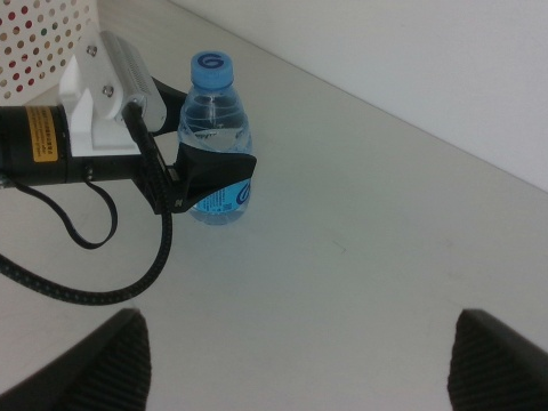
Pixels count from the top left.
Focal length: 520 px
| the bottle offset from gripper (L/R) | 5.8 cm left |
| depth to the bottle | 41.5 cm |
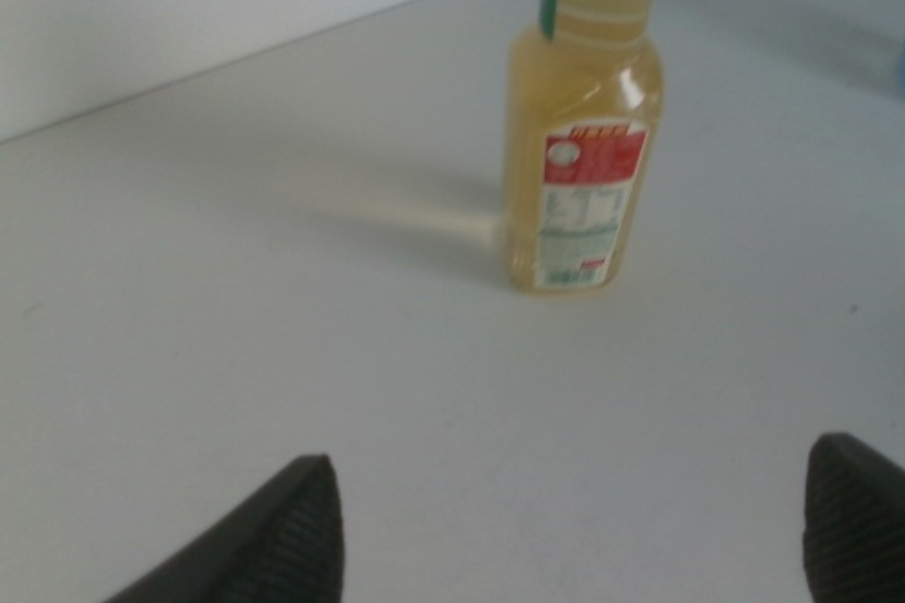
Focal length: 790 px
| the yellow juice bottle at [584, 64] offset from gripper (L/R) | 0.7 cm right |
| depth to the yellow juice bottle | 30.6 cm |
